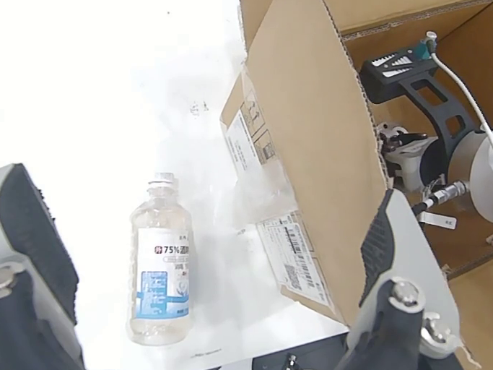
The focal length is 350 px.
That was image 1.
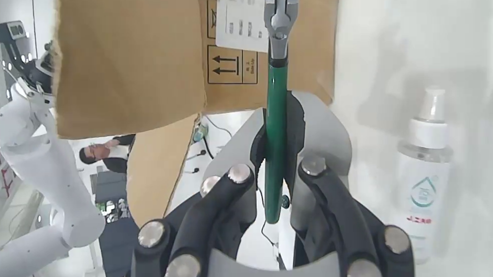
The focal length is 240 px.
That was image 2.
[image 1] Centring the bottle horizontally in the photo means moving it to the right.
